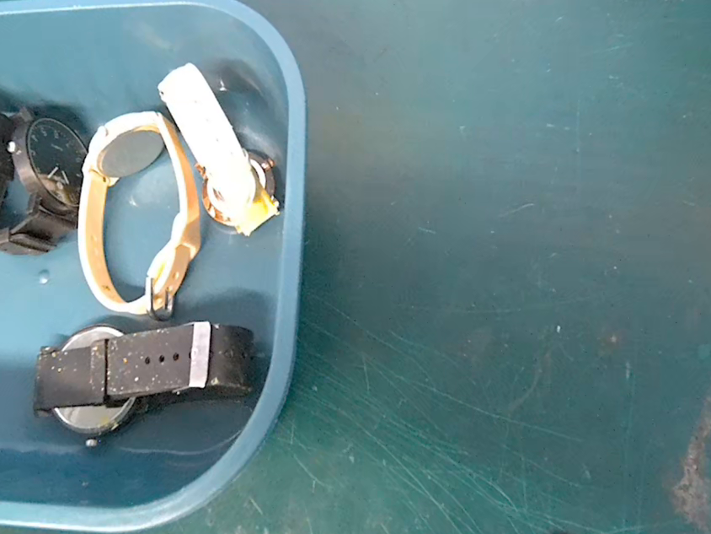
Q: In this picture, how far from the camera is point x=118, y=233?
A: 23.8 cm or so.
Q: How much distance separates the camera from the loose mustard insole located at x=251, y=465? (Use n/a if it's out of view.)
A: n/a
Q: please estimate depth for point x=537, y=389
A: About 21.9 cm from the camera.
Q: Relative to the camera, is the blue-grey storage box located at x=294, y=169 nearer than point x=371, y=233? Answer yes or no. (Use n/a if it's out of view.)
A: yes
